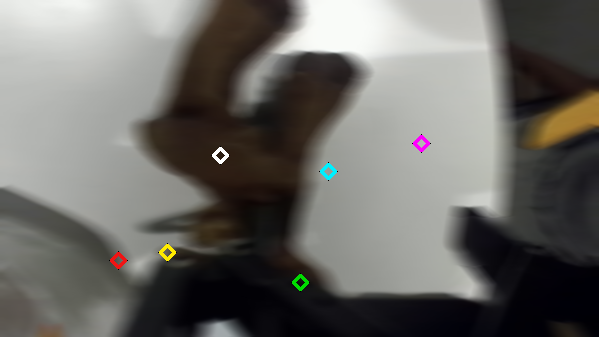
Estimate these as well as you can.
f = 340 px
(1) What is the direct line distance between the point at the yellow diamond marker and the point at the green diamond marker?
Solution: 15.0 cm
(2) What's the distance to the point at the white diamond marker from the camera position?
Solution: 19.1 cm
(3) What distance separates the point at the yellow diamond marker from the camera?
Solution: 21.5 cm
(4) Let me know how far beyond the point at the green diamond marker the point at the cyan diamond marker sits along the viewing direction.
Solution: 17.9 cm
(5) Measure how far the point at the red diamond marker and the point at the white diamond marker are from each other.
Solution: 13.2 cm
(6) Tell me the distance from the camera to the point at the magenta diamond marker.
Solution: 28.4 cm
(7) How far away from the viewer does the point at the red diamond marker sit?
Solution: 25.2 cm
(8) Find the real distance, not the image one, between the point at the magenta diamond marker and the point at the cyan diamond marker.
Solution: 8.2 cm
